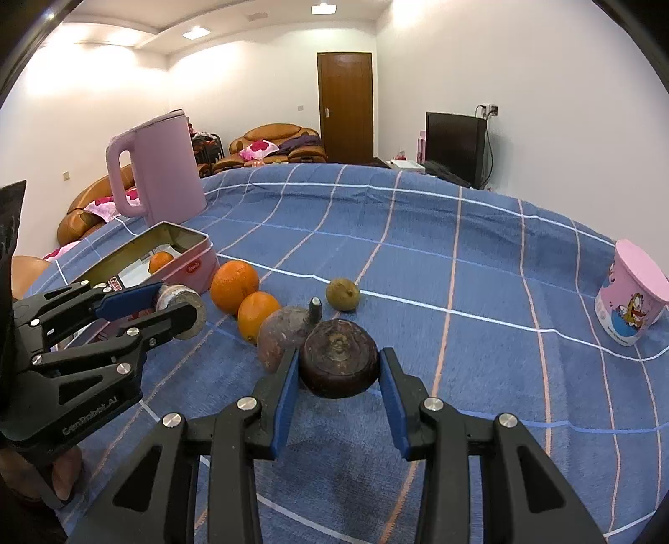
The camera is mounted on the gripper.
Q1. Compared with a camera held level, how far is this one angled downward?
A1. about 35 deg

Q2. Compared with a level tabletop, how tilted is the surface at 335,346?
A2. about 19 deg

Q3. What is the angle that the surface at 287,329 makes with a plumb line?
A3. about 74 deg

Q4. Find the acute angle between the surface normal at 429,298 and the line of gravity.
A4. about 0 deg

